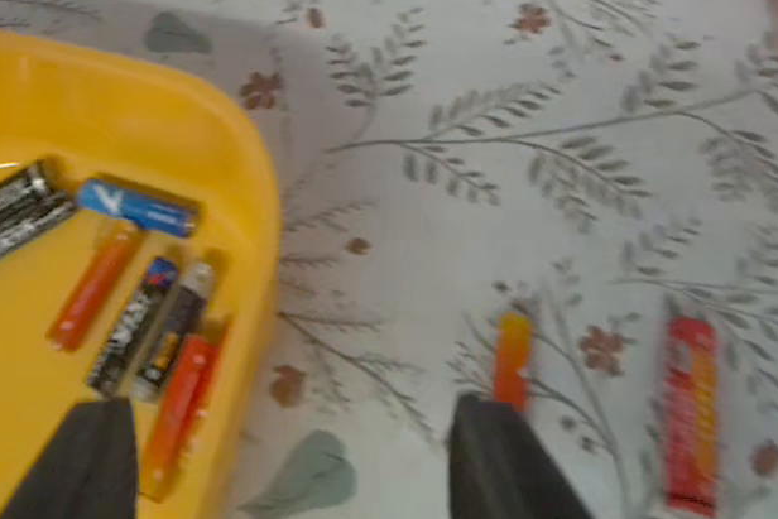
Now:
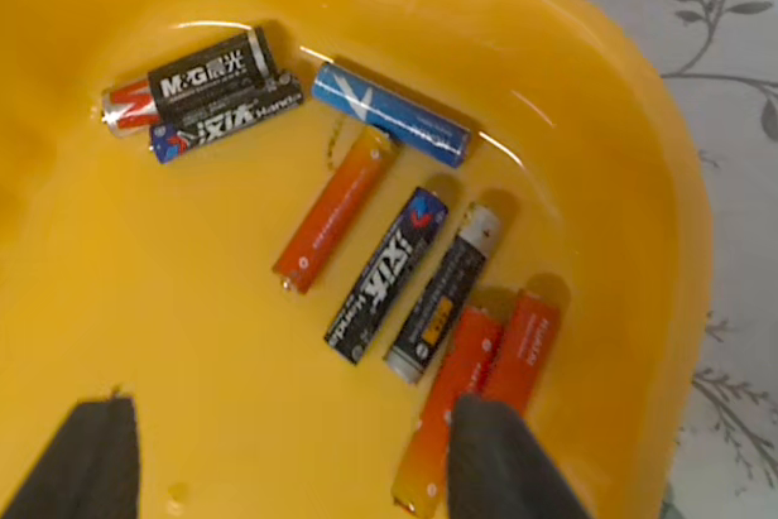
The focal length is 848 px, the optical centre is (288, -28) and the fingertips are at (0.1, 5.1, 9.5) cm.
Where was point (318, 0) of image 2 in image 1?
[79, 132]
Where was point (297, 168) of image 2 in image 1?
[69, 260]
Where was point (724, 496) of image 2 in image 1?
[380, 444]
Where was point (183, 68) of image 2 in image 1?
out of view
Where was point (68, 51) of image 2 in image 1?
out of view
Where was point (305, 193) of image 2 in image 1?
[73, 277]
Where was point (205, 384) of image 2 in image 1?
out of view
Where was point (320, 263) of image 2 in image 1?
[83, 325]
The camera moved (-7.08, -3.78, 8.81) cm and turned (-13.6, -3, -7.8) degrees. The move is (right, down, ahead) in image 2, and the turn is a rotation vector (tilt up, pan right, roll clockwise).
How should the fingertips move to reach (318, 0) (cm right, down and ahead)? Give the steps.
Match in image 1: (79, 132)
Lens distortion: small
Corrected for the turn = (79, 132) rotated by (13.6, 3, 7.8) degrees = (122, -97)
Shift in x = 122 − 318 = -196 px
Pixels from centre = 122 − 288 = -166 px
Depth = (focal length × move right − pixels from centre × move ahead) ÷ shift = (848 × (-7.08) − (-166) × 8.81) ÷ (-196) = (-6003.84 − (-1462.46)) ÷ (-196) = -4541.38 ÷ (-196) = 23.2 cm
Right of the camera = (x − centre x) × depth ÷ focal length = (318 − 288) × 23.2 ÷ 848 = 0.8 cm
Down from the camera = (y − centre y) × depth ÷ focal length = (0 − (-28)) × 23.2 ÷ 848 = 0.8 cm
From the fingertips = (right, down, depth) − fingertips = (0.8, 0.8, 23.2) − (0.1, 5.1, 9.5) = (0.7, -4.3, 13.7) cm
Between the fingers? no
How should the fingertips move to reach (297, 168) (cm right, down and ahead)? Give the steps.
Match in image 1: (69, 260)
Lens distortion: small
Corrected for the turn = (69, 260) rotated by (13.6, 3, 7.8) degrees = (103, 20)
Shift in x = 103 − 297 = -194 px
Pixels from centre = 103 − 288 = -185 px
Depth = (focal length × move right − pixels from centre × move ahead) ÷ shift = (848 × (-7.08) − (-185) × 8.81) ÷ (-194) = (-6003.84 − (-1629.85)) ÷ (-194) = -4373.99 ÷ (-194) = 22.5 cm
Right of the camera ≈ 0.2 cm
Down from the camera ≈ 4.9 cm
From the fingertips = (right, down, depth) − fingertips = (0.2, 4.9, 22.5) − (0.1, 5.1, 9.5) = (0.1, -0.2, 13.0) cm
Between the fingers? no
